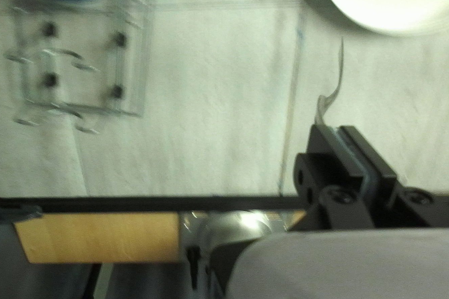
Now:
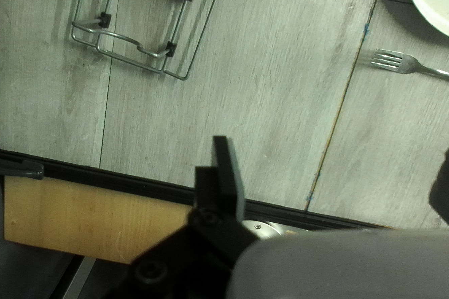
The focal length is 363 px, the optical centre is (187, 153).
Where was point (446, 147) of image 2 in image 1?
[398, 121]
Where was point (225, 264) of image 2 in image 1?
on the gripper
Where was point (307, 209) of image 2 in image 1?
[281, 193]
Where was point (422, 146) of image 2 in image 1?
[374, 124]
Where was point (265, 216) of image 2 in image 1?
[246, 205]
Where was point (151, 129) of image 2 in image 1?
[124, 157]
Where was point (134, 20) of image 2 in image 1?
[79, 71]
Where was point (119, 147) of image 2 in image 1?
[100, 176]
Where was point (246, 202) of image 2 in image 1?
[225, 198]
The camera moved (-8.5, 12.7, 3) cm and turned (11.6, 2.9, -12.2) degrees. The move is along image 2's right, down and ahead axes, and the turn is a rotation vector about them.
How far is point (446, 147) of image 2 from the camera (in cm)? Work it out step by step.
Match in image 1: (398, 121)
Lens distortion: small
Corrected for the turn = (398, 121) rotated by (-11.6, -2.9, 12.2) degrees = (371, 237)
Parallax in y = 237 − 147 = 90 px
Pixels from centre = 237 − 153 = 84 px
Depth = (focal length × move down − pixels from centre × move ahead) / parallax = (363 × 12.7 − 84 × 3) / 90 = (4610.1 − 252) / 90 = 4358.1 / 90 = 48.4 cm
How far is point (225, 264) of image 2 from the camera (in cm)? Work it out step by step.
Match in image 1: it moves with the camera, so can't triangulate
Estimated depth ≈ 9.3 cm
